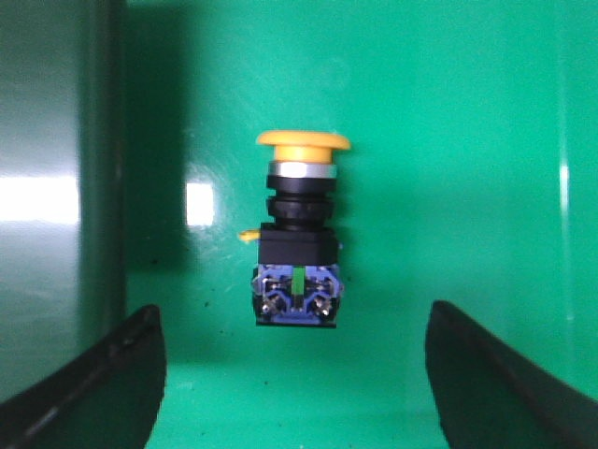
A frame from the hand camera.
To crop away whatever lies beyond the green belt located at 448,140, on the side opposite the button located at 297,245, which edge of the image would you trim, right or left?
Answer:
right
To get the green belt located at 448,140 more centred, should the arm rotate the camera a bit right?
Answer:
yes
